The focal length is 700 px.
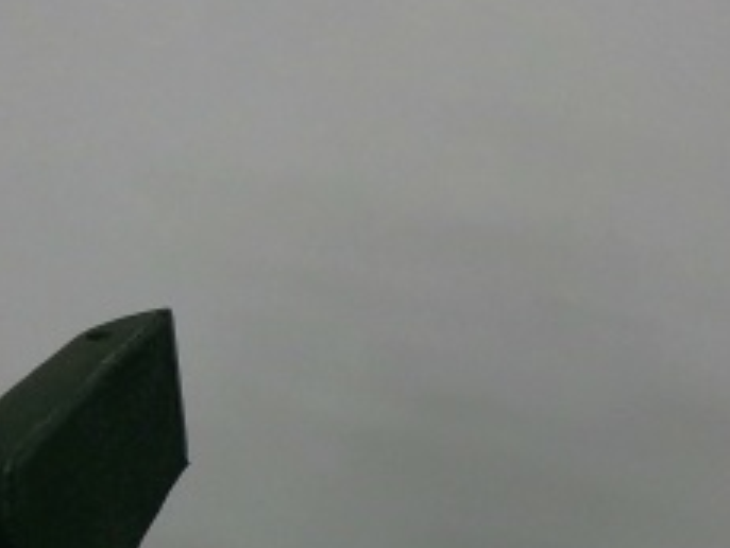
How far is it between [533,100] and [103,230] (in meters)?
0.134

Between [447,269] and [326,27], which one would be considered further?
[326,27]

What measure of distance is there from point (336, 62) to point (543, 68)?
0.069 m

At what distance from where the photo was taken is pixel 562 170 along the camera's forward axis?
0.659ft

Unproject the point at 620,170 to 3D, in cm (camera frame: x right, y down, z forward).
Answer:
(7.6, -3.1, 20.2)

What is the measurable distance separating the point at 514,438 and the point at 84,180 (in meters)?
0.128

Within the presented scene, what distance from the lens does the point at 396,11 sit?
0.246 meters

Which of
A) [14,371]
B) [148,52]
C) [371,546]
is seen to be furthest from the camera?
[148,52]

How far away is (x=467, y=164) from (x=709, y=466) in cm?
10.3

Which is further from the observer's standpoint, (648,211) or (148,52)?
(148,52)

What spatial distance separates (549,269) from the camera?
0.582 ft

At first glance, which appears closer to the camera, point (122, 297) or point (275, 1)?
point (122, 297)

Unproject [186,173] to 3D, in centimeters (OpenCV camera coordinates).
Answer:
(-4.8, -2.7, 19.2)

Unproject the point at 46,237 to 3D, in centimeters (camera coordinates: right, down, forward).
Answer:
(-7.8, -0.9, 17.6)

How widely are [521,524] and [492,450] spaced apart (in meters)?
0.016

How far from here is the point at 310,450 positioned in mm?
144

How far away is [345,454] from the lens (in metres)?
0.144

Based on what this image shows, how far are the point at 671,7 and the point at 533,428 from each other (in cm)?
19.3

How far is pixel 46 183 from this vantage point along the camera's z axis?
0.187m

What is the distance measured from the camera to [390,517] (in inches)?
5.38

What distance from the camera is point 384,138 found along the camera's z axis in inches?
8.06

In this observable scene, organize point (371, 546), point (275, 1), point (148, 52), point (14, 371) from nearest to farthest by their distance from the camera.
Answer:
point (371, 546) → point (14, 371) → point (148, 52) → point (275, 1)

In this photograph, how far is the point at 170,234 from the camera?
0.586 feet
